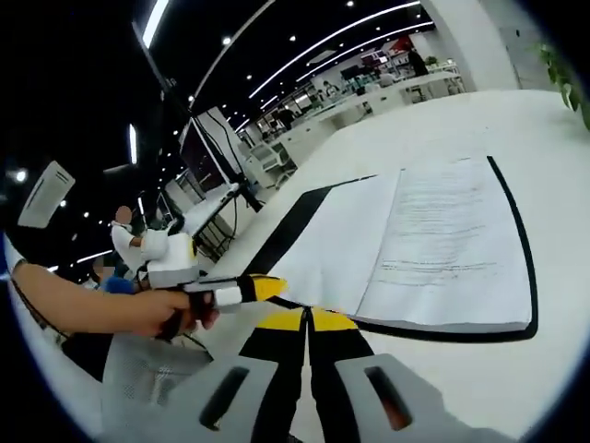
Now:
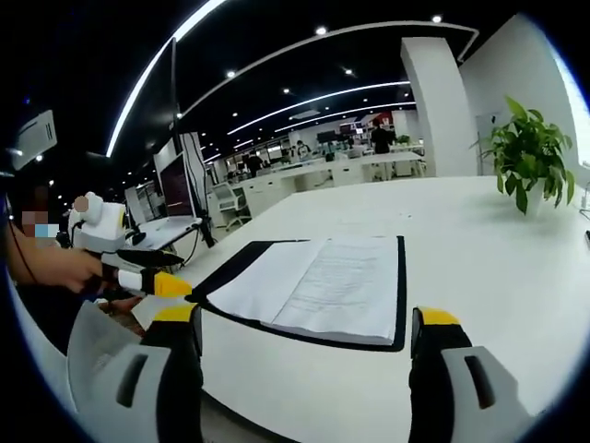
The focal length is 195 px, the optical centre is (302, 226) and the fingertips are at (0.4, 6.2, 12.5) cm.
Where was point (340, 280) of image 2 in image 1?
[440, 227]
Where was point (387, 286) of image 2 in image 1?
[507, 231]
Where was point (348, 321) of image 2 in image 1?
[473, 300]
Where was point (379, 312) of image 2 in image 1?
[511, 281]
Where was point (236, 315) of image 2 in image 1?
[302, 303]
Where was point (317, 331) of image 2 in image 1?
[431, 324]
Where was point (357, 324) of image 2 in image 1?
[487, 303]
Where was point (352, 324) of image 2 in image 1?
[481, 305]
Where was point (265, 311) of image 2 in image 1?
[343, 294]
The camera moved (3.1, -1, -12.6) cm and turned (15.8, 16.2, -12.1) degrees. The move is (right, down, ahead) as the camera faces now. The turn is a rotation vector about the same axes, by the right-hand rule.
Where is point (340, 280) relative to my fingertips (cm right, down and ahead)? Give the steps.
In image 1: (440, 227)
Lens distortion: too large to triangulate
Estimated depth ≈ 34.5 cm
Right of the camera ≈ 7.0 cm
Down from the camera ≈ 9.8 cm
From the fingertips = (right, down, depth) − fingertips = (7.0, 9.8, 34.5) − (0.4, 6.2, 12.5) = (6.6, 3.6, 22.0) cm
Would closing now pinch that exact spot? no
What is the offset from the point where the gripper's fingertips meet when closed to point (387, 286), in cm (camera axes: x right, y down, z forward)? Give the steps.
In image 1: (507, 231)
Lens distortion: too large to triangulate
Estimated depth ≈ 29.2 cm
Right of the camera ≈ 14.1 cm
Down from the camera ≈ 9.9 cm
From the fingertips = (right, down, depth) − fingertips = (14.1, 9.9, 29.2) − (0.4, 6.2, 12.5) = (13.7, 3.7, 16.7) cm
Would closing now pinch that exact spot? no
